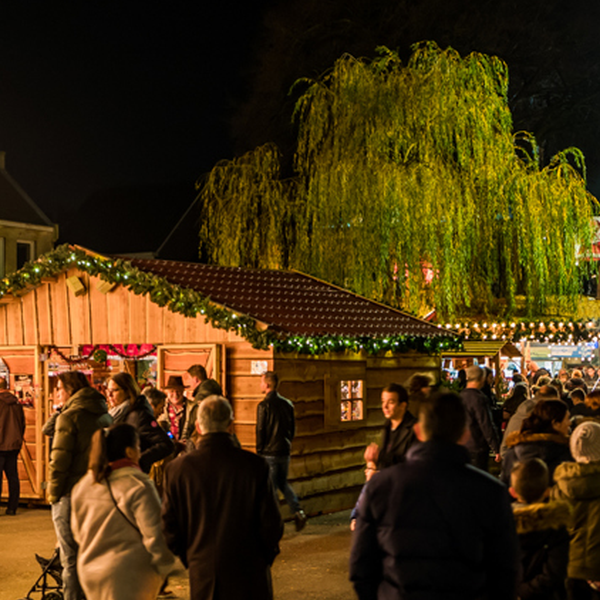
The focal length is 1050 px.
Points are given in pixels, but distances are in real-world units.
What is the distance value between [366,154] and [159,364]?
1056 cm

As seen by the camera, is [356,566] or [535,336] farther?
[535,336]

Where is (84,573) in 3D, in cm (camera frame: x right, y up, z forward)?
(-110, -140, 527)

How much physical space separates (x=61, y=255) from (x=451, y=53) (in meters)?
12.3

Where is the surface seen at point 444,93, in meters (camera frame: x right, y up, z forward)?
(3.06, 4.38, 22.88)

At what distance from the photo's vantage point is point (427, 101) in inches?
901

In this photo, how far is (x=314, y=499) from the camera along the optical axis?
545 inches

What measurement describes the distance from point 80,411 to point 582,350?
29.4m

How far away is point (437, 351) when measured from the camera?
16665 mm

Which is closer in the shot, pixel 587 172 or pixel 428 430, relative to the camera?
pixel 428 430

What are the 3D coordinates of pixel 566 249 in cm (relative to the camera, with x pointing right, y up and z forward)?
(598, 112, 2406)

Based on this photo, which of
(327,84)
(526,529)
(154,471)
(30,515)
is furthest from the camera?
(327,84)

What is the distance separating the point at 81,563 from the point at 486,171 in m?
18.9

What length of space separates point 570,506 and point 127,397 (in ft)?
13.3

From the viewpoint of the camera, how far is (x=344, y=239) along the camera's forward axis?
2266 cm

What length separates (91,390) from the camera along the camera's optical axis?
753 centimetres

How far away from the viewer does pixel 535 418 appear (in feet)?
20.6

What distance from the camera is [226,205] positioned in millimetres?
24105

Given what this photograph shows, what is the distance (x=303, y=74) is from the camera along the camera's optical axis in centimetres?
3106

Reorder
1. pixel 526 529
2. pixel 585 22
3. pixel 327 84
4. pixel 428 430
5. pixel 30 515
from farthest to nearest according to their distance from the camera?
pixel 585 22
pixel 327 84
pixel 30 515
pixel 526 529
pixel 428 430

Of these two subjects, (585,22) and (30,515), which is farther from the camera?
(585,22)

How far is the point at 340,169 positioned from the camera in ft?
74.1

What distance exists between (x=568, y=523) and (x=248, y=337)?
8008 mm
